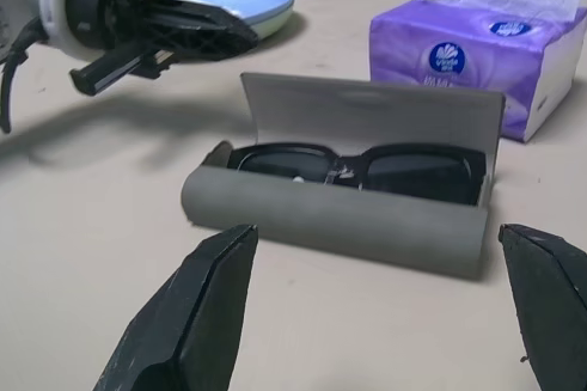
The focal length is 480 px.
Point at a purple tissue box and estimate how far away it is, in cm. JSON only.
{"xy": [426, 43], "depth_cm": 30.6}
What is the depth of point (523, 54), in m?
0.27
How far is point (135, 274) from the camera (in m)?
0.23
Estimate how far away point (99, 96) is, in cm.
40.8
